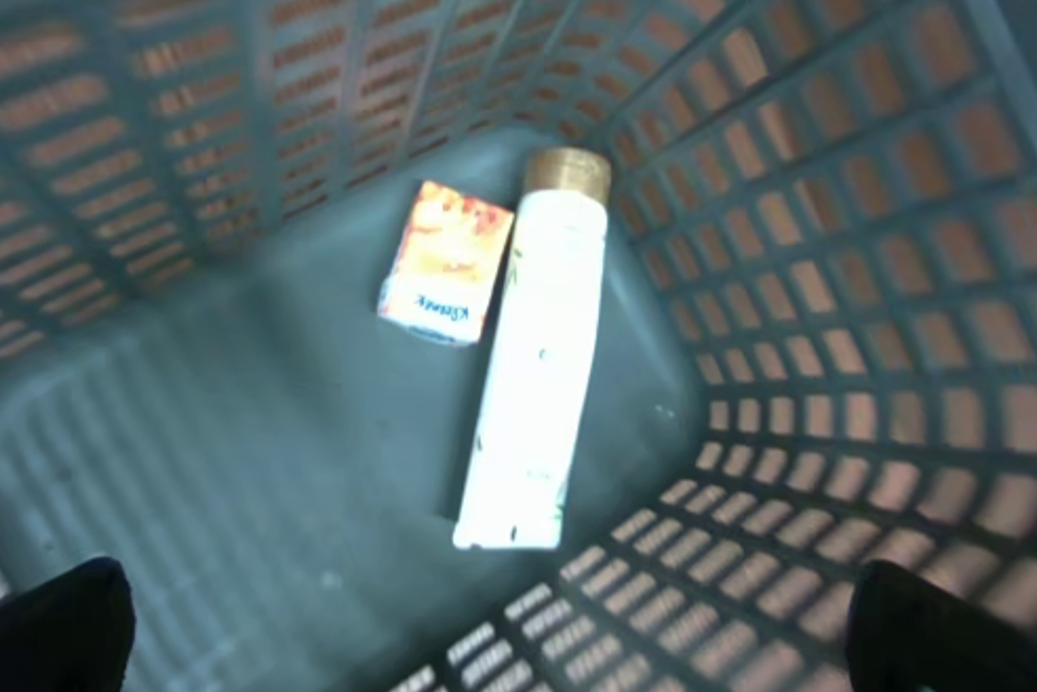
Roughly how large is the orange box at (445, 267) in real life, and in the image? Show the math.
True span ≈ 7.6 cm
Edges: (424, 334), (469, 197)
Apparent span = √((469 − 424)² + (334 − 197)²) = 144 px
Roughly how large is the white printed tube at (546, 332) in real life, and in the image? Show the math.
True span ≈ 21.3 cm
Edges: (505, 547), (582, 150)
Apparent span = √((582 − 505)² + (547 − 150)²) = 404 px
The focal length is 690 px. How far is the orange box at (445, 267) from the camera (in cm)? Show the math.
Distance = focal length × true span / apparent span = 690 × 7.6 / 144 = 36.4 cm
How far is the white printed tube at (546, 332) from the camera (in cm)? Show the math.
Distance = focal length × true span / apparent span = 690 × 21.3 / 404 = 36.4 cm
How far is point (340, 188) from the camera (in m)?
0.339
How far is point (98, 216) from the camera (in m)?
0.232
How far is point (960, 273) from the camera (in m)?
0.251
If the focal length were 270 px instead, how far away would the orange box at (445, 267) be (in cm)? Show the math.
Distance = focal length × true span / apparent span = 270 × 7.6 / 144 = 14.2 cm
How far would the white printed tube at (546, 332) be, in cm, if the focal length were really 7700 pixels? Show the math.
Distance = focal length × true span / apparent span = 7700 × 21.3 / 404 = 406.0 cm
